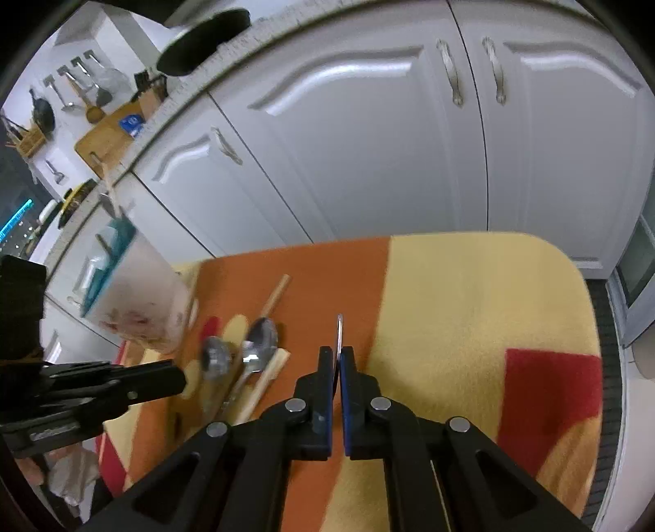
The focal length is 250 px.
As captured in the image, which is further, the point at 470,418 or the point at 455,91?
the point at 455,91

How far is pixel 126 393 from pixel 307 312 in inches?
5.64

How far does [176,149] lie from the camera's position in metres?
0.47

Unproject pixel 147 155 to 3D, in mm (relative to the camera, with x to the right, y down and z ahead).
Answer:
(-511, -378, 492)

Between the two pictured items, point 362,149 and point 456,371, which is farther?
point 362,149

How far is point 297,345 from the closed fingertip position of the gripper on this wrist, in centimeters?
5.8

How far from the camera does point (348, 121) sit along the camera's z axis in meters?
0.36

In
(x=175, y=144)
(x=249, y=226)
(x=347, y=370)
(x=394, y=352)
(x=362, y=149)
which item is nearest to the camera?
(x=347, y=370)

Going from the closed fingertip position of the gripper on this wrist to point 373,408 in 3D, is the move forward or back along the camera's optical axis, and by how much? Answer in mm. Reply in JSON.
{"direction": "back", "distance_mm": 51}

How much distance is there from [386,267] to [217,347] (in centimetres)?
14.9

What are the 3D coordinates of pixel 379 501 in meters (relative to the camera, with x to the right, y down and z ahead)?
(0.027, 0.114, 0.100)

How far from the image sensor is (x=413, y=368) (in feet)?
0.45

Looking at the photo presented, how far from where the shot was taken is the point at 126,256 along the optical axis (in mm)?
176

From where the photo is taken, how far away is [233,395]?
0.582 feet

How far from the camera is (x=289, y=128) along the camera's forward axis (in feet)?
1.29

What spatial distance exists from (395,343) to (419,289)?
1.60 inches

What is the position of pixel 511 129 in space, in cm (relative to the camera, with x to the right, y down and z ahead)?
(29.3, -25.9, 26.3)

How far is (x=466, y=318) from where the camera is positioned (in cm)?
13.9

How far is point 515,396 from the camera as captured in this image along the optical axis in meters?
0.10

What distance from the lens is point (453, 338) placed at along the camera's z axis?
136 millimetres

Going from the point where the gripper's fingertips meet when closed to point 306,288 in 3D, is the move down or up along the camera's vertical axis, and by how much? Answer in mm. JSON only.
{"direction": "up", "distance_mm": 38}

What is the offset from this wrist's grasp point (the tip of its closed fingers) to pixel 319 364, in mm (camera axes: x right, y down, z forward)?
(-6, -4, -22)

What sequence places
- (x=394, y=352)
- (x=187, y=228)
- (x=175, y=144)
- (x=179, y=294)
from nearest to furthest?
(x=394, y=352), (x=179, y=294), (x=175, y=144), (x=187, y=228)

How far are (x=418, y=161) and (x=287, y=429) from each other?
0.45m

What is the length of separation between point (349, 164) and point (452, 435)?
47.1 centimetres

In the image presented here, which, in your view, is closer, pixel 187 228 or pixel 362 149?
pixel 362 149

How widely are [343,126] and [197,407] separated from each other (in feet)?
1.48
